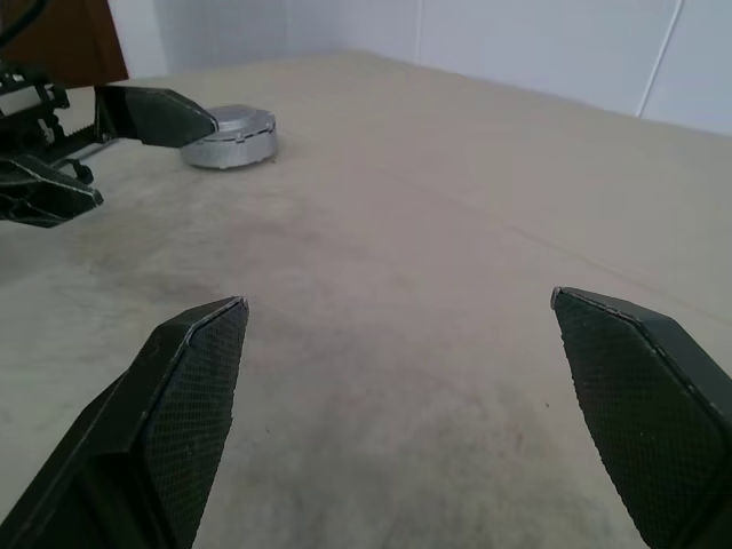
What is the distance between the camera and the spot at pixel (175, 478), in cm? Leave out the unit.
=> 6.6
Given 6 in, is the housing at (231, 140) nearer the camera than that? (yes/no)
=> no
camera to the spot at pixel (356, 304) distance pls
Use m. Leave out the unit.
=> 0.244
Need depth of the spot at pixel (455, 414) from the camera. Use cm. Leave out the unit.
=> 18.7
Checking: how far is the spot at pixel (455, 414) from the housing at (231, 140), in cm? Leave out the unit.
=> 29.1
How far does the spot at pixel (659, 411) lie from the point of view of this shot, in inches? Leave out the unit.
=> 2.6
